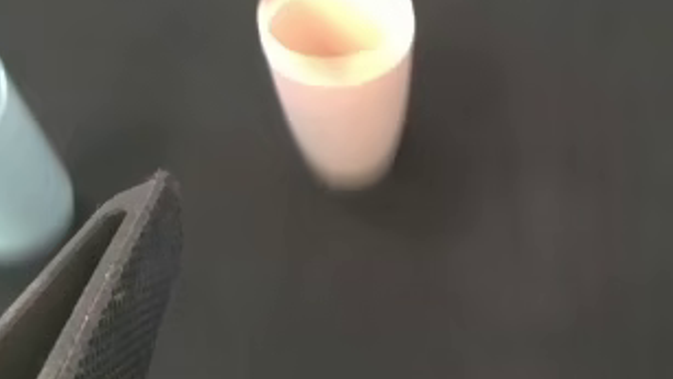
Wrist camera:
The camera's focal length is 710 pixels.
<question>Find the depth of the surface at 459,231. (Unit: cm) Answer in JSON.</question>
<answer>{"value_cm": 41.3}</answer>
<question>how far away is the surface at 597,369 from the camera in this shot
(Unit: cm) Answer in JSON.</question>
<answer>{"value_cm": 35.9}</answer>
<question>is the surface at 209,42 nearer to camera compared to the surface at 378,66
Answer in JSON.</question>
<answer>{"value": false}</answer>
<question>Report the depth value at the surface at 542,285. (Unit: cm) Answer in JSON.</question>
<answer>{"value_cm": 38.8}</answer>
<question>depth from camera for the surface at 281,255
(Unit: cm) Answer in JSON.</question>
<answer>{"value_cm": 41.1}</answer>
